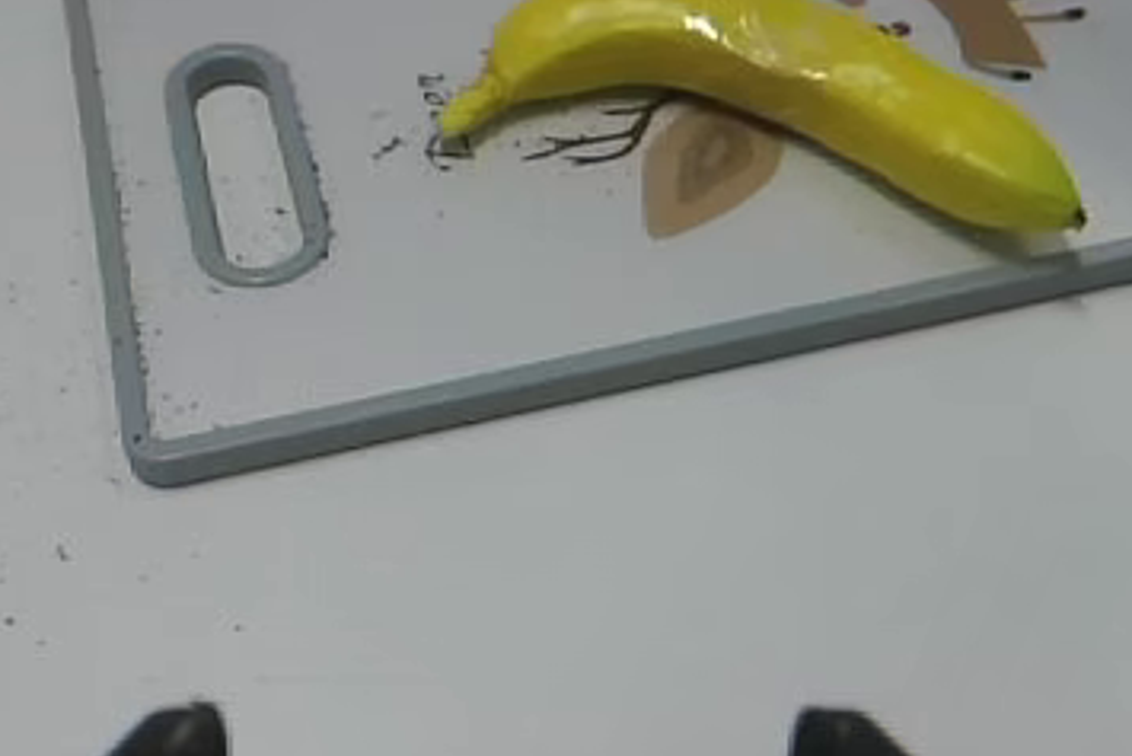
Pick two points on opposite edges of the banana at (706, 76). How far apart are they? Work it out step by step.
Real size ≈ 15.6 cm
Edges: (495, 41), (1039, 131)
Apparent size = sqrt((1039 - 495)^2 + (131 - 41)^2) = 551 px
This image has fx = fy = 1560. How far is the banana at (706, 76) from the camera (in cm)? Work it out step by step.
Depth = focal length * real size / apparent size = 1560 * 15.6 / 551 = 44.2 cm
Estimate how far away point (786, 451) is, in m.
0.400
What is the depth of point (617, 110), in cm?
47.4
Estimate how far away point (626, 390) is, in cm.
41.6
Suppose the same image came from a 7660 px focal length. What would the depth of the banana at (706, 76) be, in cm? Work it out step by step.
Depth = focal length * real size / apparent size = 7660 * 15.6 / 551 = 216.9 cm
